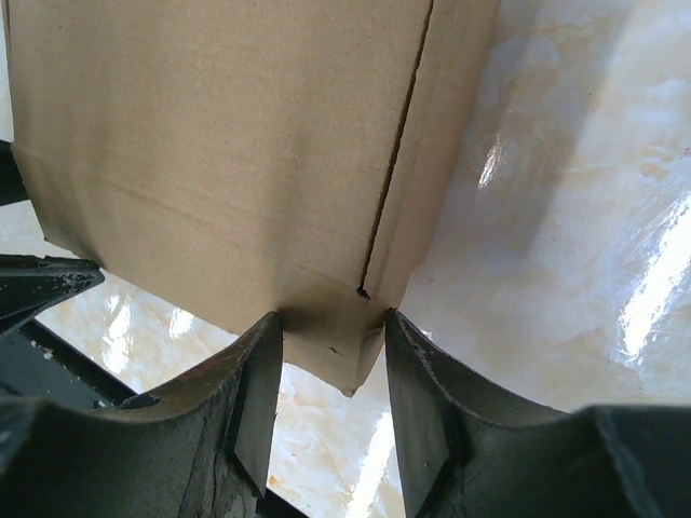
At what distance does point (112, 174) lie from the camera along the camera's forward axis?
0.166 metres

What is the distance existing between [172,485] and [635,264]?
0.142 m

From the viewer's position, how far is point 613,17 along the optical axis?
0.402ft

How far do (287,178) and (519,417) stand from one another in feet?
0.309

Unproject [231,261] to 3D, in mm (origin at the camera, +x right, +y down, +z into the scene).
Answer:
(-41, 0, 152)

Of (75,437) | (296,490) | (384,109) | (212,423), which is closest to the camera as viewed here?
(75,437)

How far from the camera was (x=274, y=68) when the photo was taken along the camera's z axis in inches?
4.77

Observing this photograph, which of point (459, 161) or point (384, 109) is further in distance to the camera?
point (459, 161)

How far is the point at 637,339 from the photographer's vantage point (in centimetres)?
13.7

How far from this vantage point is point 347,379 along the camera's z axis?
0.502ft

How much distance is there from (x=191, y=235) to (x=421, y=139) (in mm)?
92

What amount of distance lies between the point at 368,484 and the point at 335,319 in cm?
10.7

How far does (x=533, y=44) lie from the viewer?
0.133 metres

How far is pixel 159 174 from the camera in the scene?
6.08 inches

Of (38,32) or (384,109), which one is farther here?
(38,32)

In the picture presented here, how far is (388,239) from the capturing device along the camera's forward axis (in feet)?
0.408

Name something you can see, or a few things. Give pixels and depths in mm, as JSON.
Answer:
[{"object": "box", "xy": [216, 140], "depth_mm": 139}]

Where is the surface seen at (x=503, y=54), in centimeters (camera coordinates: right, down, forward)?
(5.2, -6.8, 13.7)
